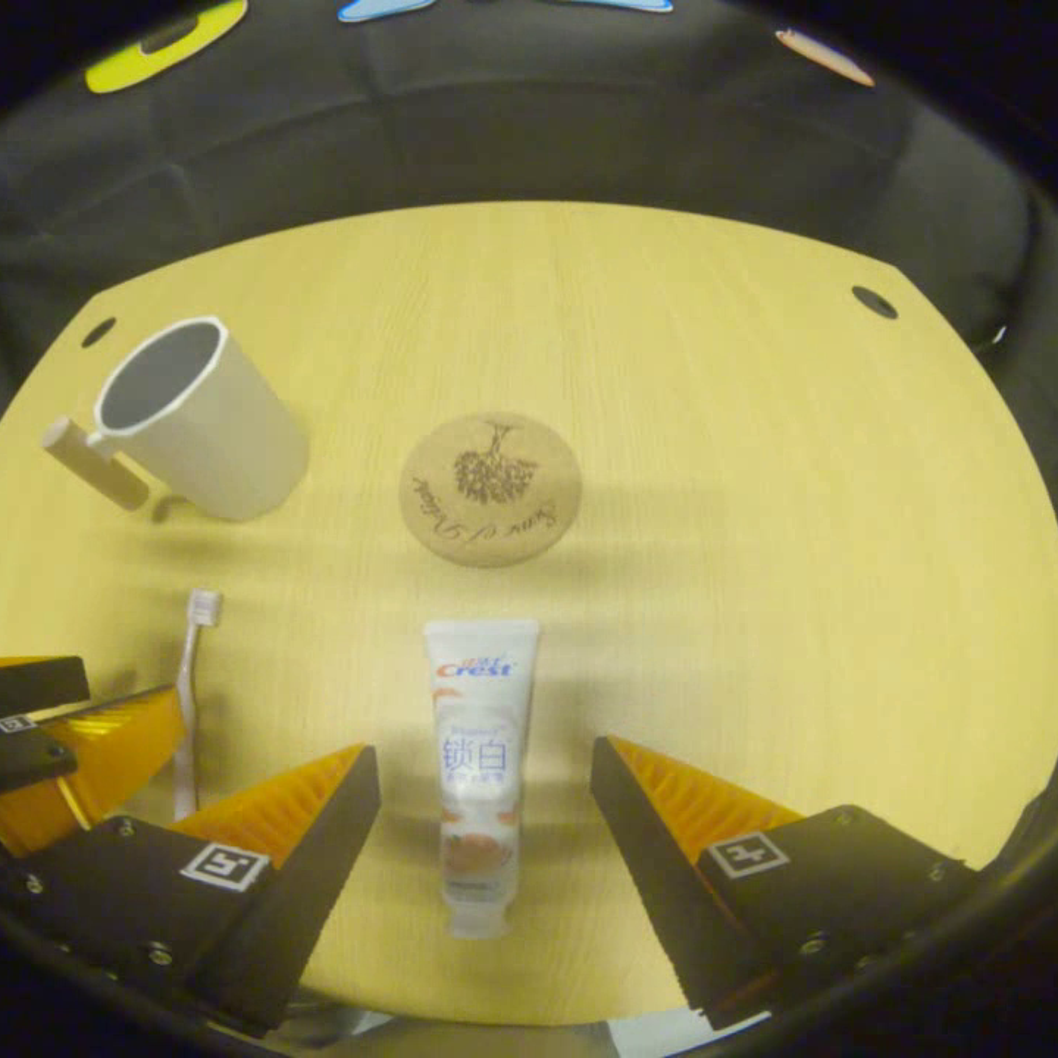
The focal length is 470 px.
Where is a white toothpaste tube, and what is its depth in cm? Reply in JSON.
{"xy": [481, 864], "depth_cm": 14.1}
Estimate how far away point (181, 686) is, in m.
0.198
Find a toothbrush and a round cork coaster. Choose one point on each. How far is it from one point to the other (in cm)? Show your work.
Toothbrush: pixel (206, 600), depth ≈ 21.5 cm
Round cork coaster: pixel (494, 475), depth ≈ 23.4 cm
Gap across the image ≈ 16.7 cm
Depth gap = 23.4 - 21.5 = 1.9 cm
Total distance = √(gap across the image² + depth gap²) = √(16.7² + 1.9²) = 16.8 cm
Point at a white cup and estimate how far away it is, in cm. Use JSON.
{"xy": [193, 416], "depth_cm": 15.8}
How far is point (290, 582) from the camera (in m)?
0.223
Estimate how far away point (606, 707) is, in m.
0.187
